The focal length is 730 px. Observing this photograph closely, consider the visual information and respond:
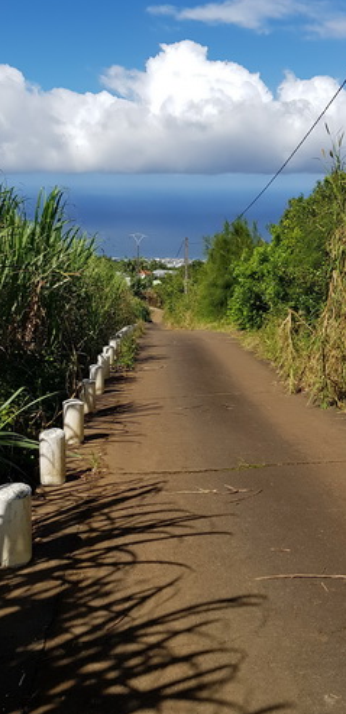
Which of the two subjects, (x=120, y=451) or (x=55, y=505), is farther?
(x=120, y=451)

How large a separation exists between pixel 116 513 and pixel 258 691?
2.26m

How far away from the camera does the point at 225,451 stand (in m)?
6.81

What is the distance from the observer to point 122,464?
6368 mm

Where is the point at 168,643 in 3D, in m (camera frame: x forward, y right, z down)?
(3.24, -0.02, 1.28)

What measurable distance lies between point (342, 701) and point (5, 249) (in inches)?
214

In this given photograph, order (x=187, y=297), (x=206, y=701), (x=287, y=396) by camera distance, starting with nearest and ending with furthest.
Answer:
(x=206, y=701)
(x=287, y=396)
(x=187, y=297)

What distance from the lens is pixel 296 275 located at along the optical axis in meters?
11.4

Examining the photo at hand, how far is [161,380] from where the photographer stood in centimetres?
1172

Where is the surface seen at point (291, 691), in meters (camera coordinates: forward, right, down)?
(2.89, 0.48, 1.34)

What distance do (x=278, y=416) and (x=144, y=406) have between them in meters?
1.82

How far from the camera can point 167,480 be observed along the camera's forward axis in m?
5.82

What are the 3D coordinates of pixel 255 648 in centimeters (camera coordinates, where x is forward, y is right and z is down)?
(322, 37, 130)

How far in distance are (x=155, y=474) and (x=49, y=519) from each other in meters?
1.27

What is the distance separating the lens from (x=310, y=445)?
701 centimetres

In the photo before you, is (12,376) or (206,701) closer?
(206,701)

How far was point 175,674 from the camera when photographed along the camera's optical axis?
300 cm

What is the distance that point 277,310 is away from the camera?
14115mm

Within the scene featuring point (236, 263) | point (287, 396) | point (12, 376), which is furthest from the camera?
point (236, 263)

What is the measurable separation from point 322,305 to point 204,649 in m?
7.07

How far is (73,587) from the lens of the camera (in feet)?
12.7

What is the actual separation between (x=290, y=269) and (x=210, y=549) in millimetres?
8231
